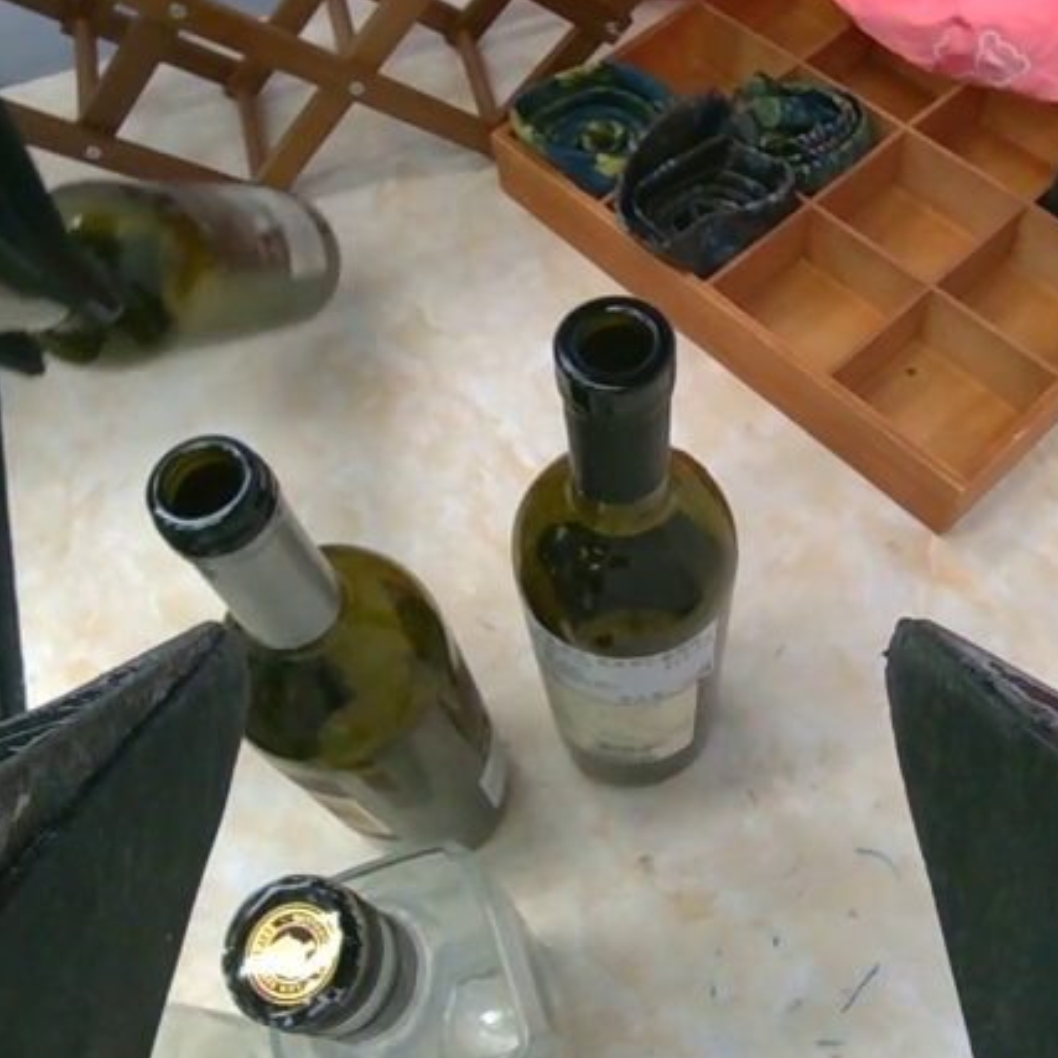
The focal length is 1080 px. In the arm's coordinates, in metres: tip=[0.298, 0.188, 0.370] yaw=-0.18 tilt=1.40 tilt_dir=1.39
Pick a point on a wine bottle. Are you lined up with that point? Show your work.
Wine bottle: pixel (628, 546)
Going straight down, the gripper lands at: (597, 965)
Error right in the image ≈ 0.013 m
Error up in the image ≈ 0.092 m
Image right, in the arm's axes = (cos(yaw), sin(yaw)) = (cos(-0.18), sin(-0.18)) = (0.984, -0.179)
Image up, in the arm's axes = (-sin(yaw), cos(yaw)) = (0.179, 0.984)
Move = error right · image right + error up · image up = 0.013 · (0.984, -0.179) + 0.092 · (0.179, 0.984) = (0.029, 0.088) m
Target = tip + move = (0.298, 0.188) + (0.029, 0.088) = (0.327, 0.276) m
Distance to move = √(0.029² + 0.088²) = 0.093 m
Lined up (within 0.02 m)? 0.093 ≥ 0.02, so no
